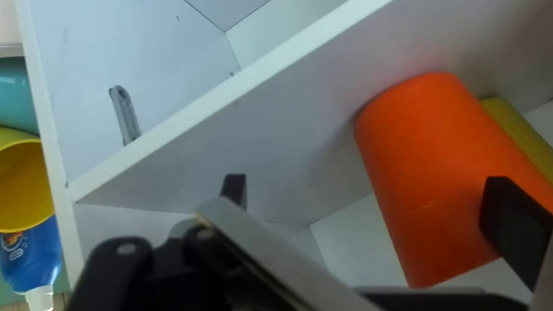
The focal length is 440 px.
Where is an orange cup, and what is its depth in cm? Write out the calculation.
Position in the image: (434, 142)
Edge pixels: (415, 78), (493, 259)
Size in pixels = sqrt((493 - 415)**2 + (259 - 78)**2) = 197 px
Physical size ~ 8.4 cm
Depth = focal length * physical size / size in pixels = 440 * 8.4 / 197 = 18.8 cm
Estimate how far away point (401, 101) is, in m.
0.203
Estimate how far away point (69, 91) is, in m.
0.217
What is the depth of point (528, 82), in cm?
28.5
